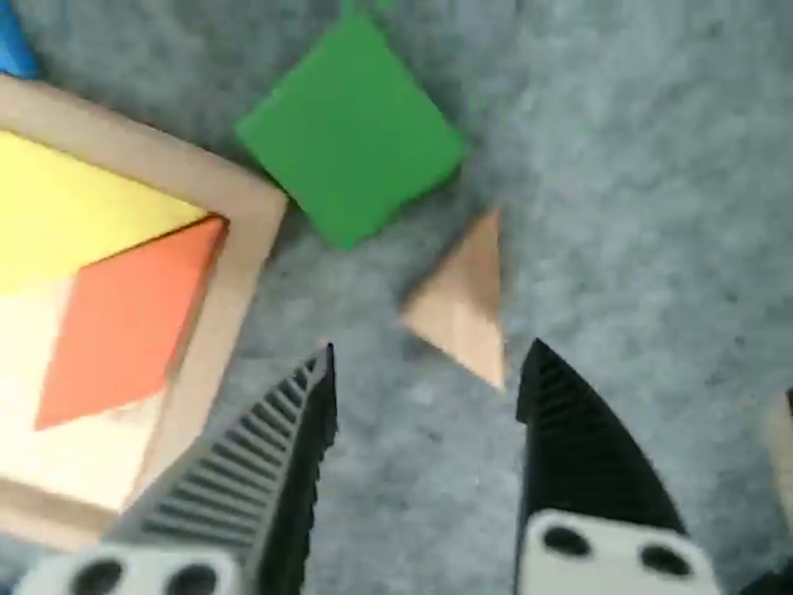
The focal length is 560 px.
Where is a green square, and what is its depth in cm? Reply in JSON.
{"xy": [350, 124], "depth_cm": 11.4}
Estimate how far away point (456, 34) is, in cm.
11.3
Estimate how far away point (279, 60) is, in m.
0.12
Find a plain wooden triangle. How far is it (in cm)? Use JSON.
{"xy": [465, 304], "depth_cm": 12.8}
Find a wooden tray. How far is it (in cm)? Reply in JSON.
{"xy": [237, 260], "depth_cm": 12.6}
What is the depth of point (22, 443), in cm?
14.7
